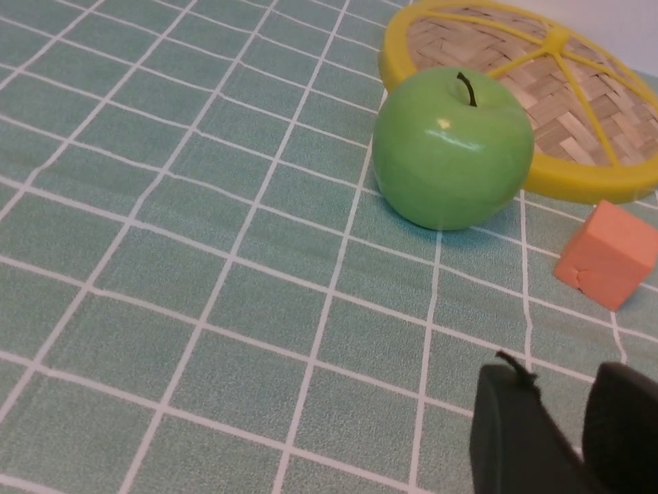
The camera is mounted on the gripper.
**Question:** how about the spot at (530, 30), is it farther than 100 cm from the camera
Return a boolean.
**Answer:** false

**Question:** how about the spot at (449, 221), is it farther than 21 cm from the camera
Return a boolean.
**Answer:** true

**Question:** how about the spot at (614, 401), is it farther than 20 cm from the camera
Return a boolean.
**Answer:** false

**Question:** how about the spot at (82, 444), is it farther than 30 cm from the camera
Return a boolean.
**Answer:** false

**Question:** how about the spot at (25, 307), is it farther than 50 cm from the camera
Return a boolean.
**Answer:** false

**Question:** how about the spot at (570, 337), is it farther than 50 cm from the camera
Return a boolean.
**Answer:** false

**Question:** Is the separation between the spot at (223, 368) and the camera under 12 cm? Return a boolean.
**Answer:** false

